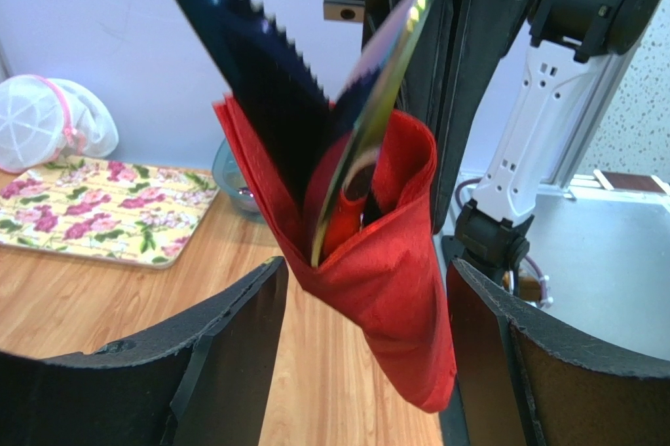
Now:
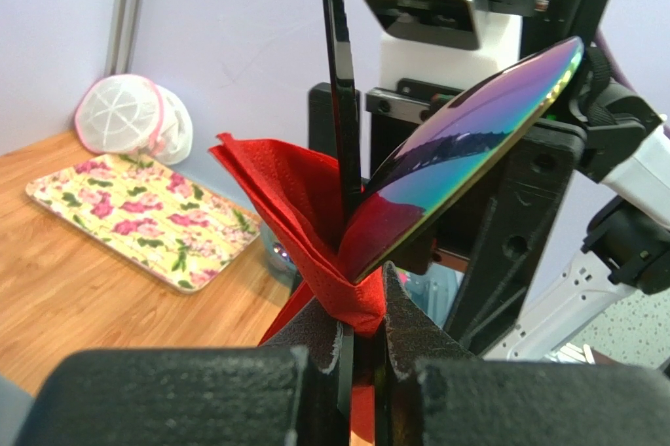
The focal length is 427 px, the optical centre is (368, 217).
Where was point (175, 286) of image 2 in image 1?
[150, 265]
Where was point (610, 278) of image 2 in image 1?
[576, 59]
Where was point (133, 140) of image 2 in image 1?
[48, 143]
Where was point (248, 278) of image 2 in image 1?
[225, 231]
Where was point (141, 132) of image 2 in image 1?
[52, 131]
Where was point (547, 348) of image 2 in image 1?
[543, 169]
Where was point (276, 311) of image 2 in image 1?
[265, 251]
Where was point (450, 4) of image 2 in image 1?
moved
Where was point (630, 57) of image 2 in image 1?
out of view
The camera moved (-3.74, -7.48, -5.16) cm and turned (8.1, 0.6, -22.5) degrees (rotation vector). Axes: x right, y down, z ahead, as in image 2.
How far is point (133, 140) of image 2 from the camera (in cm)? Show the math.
Match in image 1: (48, 143)
Lens distortion: small
Corrected for the turn = (48, 143) rotated by (-8.1, -0.6, 22.5) degrees = (92, 88)
Parallax in y = 88 - 140 = -52 px
Pixels from centre = 88 - 217 = -129 px
Depth = (focal length · move down - pixels from centre · move ahead) / parallax = (427 · (-7.48) - (-129) · (-5.16)) / (-52) = (-3193.96 - 665.64) / (-52) = -3859.6 / (-52) = 74.2 cm
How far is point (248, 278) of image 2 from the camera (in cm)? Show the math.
Match in image 1: (225, 231)
Lens distortion: small
Corrected for the turn = (225, 231) rotated by (-8.1, -0.6, 22.5) degrees = (213, 233)
Parallax in y = 233 - 278 = -45 px
Pixels from centre = 233 - 217 = 16 px
Depth = (focal length · move down - pixels from centre · move ahead) / parallax = (427 · (-7.48) - 16 · (-5.16)) / (-45) = (-3193.96 - (-82.56)) / (-45) = -3111.4 / (-45) = 69.1 cm
